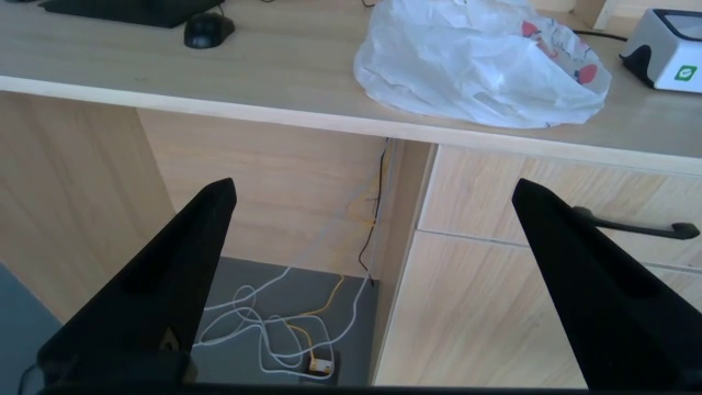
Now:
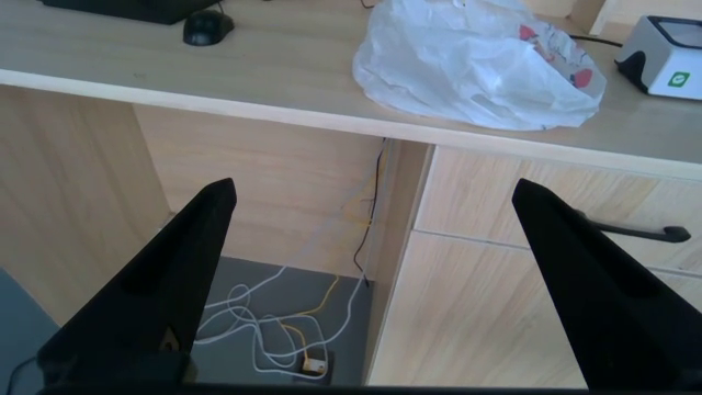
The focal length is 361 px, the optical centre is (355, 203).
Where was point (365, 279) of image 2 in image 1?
[370, 278]
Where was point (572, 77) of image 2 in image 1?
[576, 73]
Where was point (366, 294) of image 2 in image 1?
[372, 294]
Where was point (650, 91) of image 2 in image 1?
[657, 86]
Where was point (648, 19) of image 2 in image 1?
[654, 12]
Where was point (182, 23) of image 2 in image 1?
[183, 26]
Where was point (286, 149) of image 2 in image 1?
[289, 150]
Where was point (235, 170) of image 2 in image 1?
[238, 171]
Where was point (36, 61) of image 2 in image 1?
[39, 68]
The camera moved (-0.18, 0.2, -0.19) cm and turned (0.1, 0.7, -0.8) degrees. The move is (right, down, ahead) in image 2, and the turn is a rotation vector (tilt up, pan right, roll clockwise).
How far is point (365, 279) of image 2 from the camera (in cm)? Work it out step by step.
In image 1: (370, 278)
Lens distortion: small
With the camera's turn undone = (370, 278) rotated by (-0.1, -0.7, 0.8) degrees = (365, 279)
Parallax in x = 365 - 365 = 0 px, too small to triangulate
Depth by eye ~ 132.2 cm
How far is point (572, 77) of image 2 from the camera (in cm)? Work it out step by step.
In image 1: (576, 73)
Lens distortion: small
With the camera's turn undone = (576, 73) rotated by (-0.1, -0.7, 0.8) degrees = (572, 78)
Parallax in y = 78 - 77 = 1 px, too small to triangulate
Depth by eye ~ 44.1 cm
